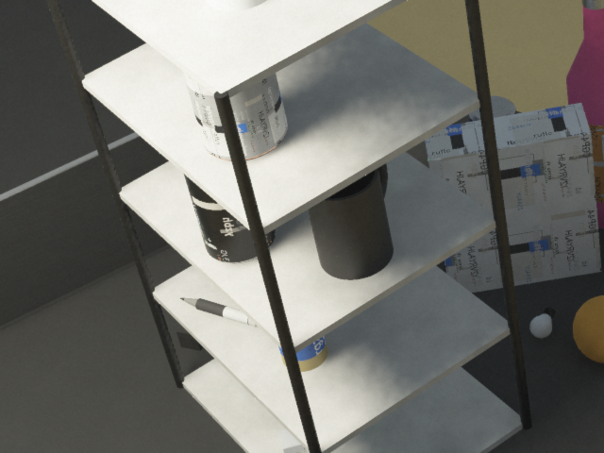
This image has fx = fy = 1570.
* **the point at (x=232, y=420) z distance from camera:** 5.4ft.
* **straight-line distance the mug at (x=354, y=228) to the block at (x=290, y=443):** 1.1ft.
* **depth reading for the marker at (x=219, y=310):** 5.2ft.
